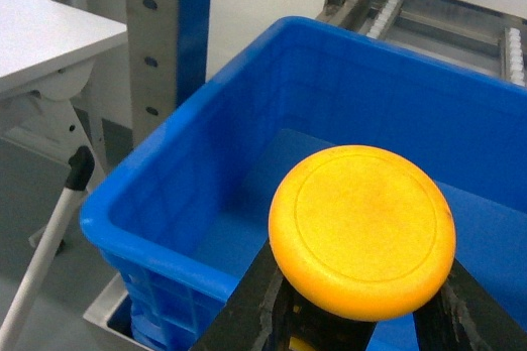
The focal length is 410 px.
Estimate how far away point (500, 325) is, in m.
0.067
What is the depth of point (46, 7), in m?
0.882
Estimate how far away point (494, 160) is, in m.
0.462
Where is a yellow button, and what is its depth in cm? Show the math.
Pixel: (362, 235)
Edge pixels: (276, 190), (446, 275)
Size in the image = sqrt((446 - 276)^2 + (275 - 190)^2) = 190 px
Actual size: about 3.5 cm
Distance from the camera = focal length * actual size / size in the image = 410 * 3.5 / 190 = 7.6 cm
